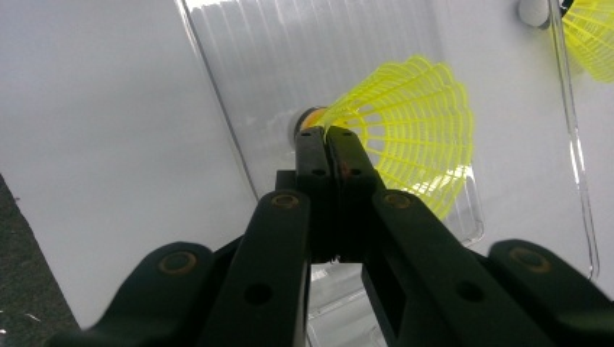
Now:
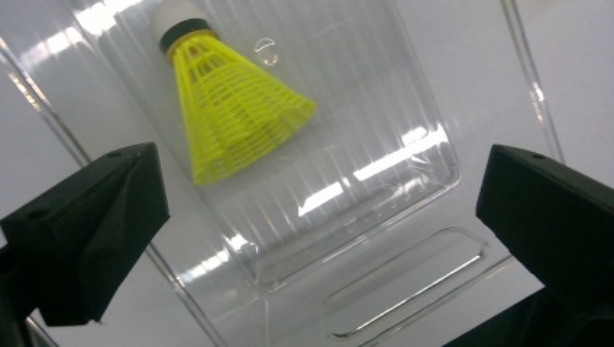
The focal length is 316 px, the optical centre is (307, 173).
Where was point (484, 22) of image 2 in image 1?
[516, 108]
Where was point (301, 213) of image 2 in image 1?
hidden
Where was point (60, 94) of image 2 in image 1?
[166, 105]
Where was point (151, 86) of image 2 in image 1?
[248, 111]
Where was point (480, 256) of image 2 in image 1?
hidden
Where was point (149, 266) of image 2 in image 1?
hidden
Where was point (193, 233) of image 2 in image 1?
hidden
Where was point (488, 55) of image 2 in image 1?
[516, 134]
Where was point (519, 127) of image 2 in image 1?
[532, 197]
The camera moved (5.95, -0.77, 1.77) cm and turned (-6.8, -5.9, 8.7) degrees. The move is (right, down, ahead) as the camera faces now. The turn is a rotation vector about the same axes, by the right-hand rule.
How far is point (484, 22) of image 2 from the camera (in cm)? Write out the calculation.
In image 1: (516, 108)
Lens distortion: small
Corrected for the turn = (516, 108) rotated by (6.8, 5.9, -8.7) degrees = (559, 23)
Parallax in x = 559 - 484 = 75 px
Pixels from centre = 559 - 307 = 252 px
Depth = (focal length · move right - pixels from centre · move ahead) / parallax = (316 · 5.95 - 252 · 1.77) / 75 = (1880.2 - 446.04) / 75 = 1434.16 / 75 = 19.1 cm
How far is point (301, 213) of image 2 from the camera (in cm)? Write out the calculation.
In image 1: hidden, so can't triangulate
Depth ≈ 19.5 cm
